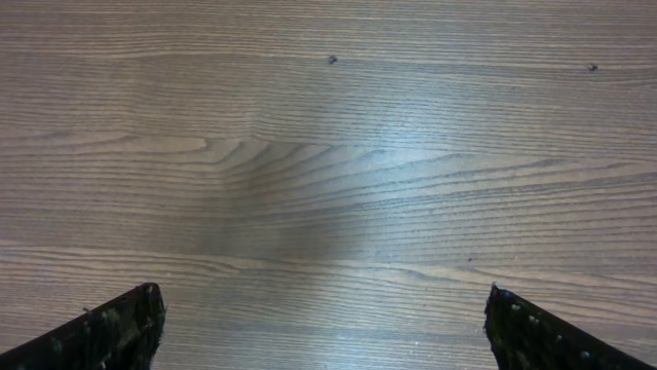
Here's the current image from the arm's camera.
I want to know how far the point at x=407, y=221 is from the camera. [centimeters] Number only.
35.1
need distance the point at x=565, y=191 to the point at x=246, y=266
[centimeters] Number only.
34.6
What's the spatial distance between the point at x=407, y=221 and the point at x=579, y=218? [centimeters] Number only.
18.3
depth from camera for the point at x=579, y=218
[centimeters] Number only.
35.0
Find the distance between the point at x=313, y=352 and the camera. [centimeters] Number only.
35.6
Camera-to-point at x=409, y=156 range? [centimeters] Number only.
35.0
